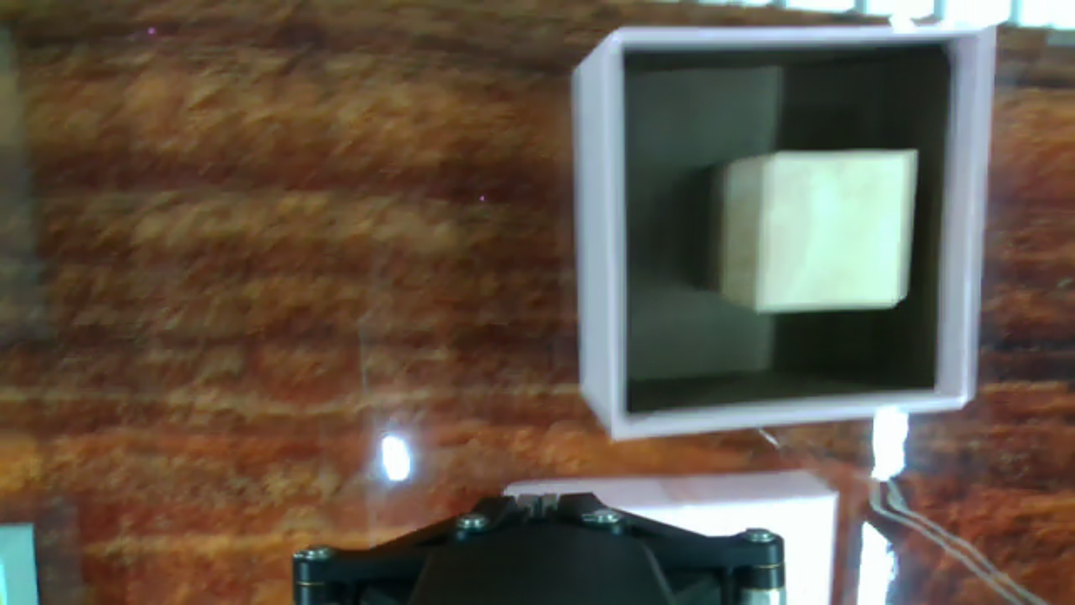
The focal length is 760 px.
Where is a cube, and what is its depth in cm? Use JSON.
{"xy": [820, 231], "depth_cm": 29.9}
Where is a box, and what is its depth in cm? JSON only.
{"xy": [598, 236], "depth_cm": 29.9}
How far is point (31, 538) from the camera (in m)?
0.331
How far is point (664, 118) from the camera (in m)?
0.345
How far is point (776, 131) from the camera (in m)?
0.353
